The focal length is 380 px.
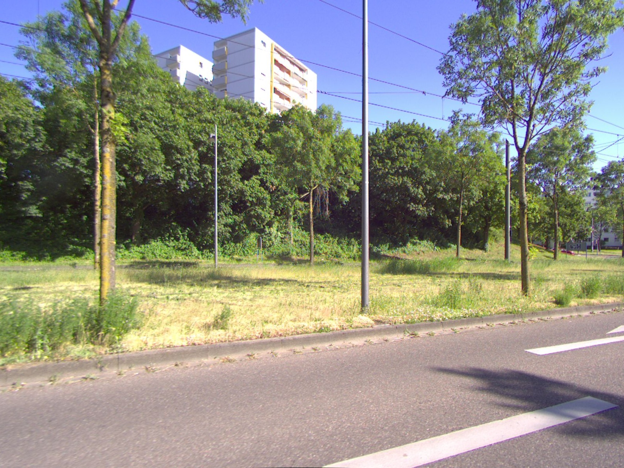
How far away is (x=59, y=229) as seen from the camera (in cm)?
2408

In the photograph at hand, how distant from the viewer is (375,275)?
1302cm

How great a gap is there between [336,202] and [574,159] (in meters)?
20.2

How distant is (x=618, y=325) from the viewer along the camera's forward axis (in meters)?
6.91

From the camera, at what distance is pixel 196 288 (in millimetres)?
9658

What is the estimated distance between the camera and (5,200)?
26.7 metres

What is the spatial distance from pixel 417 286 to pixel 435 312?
3.36 meters

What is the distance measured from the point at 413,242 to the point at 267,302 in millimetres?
34479

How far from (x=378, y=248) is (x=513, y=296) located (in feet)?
90.1

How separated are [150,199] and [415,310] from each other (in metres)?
28.5

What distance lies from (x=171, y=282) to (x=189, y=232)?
747 inches

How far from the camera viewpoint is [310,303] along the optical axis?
7.17 meters

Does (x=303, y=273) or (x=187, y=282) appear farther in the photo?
(x=303, y=273)

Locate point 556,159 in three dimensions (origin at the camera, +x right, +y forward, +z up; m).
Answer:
(16.55, 26.31, 4.86)

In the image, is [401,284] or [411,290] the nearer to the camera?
[411,290]

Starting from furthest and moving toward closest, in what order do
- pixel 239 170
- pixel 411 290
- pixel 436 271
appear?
1. pixel 239 170
2. pixel 436 271
3. pixel 411 290

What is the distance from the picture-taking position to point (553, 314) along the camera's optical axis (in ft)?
25.4

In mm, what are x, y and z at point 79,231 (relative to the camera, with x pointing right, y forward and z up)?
(-15455, 25252, 165)

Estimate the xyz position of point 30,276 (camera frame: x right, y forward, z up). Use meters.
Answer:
(-8.34, 11.21, -1.21)

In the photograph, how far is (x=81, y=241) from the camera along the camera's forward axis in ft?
78.9

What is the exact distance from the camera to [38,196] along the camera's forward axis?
20776mm

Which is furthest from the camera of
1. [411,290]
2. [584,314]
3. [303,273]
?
[303,273]

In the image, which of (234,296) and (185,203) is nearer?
(234,296)
